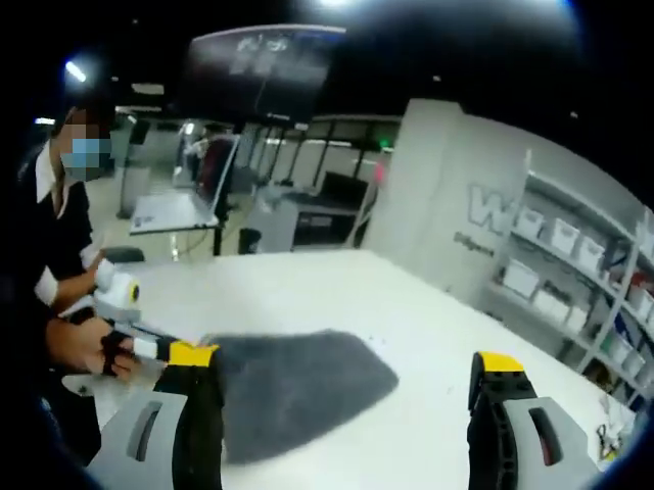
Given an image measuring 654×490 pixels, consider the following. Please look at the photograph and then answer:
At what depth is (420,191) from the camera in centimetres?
257.9

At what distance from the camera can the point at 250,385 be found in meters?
0.269

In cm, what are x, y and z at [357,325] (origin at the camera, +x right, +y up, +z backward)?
(4.4, -17.9, -53.2)

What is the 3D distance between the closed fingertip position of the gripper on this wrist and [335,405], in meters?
0.241

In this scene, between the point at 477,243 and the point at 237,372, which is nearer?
the point at 237,372

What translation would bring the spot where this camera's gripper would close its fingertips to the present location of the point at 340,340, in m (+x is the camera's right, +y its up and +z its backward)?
(-0.010, -0.131, -0.320)

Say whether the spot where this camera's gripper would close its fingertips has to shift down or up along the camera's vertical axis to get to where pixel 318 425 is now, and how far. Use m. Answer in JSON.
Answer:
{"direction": "down", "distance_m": 0.193}

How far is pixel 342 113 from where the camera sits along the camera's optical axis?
3.596 metres

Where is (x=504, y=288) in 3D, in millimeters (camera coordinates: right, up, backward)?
(1660, -340, -1726)

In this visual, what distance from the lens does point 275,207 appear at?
2353 mm

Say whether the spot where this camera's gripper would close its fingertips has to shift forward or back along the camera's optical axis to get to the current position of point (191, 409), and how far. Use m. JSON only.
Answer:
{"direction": "back", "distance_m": 0.078}

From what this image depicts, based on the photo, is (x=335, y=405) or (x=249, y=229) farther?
(x=249, y=229)

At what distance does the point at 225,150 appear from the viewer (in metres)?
0.501

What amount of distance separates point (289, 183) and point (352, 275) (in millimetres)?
2247

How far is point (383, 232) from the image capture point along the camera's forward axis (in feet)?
9.689

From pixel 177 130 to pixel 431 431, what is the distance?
6179 millimetres

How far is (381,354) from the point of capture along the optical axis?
17.64 inches

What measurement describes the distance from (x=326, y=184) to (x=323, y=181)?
17.3 centimetres

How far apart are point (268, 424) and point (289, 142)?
5654 mm

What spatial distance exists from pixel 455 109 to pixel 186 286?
316.0cm

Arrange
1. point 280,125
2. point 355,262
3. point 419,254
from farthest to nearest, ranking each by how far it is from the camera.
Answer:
point 419,254
point 355,262
point 280,125

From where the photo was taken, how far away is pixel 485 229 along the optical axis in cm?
212.9

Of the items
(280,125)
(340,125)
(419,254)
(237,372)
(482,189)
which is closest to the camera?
(237,372)

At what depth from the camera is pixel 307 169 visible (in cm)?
453.2

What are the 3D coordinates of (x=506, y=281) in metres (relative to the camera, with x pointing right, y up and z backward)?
(1.695, -0.270, -1.736)

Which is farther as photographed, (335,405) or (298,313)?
(298,313)

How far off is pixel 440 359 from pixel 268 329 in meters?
0.428
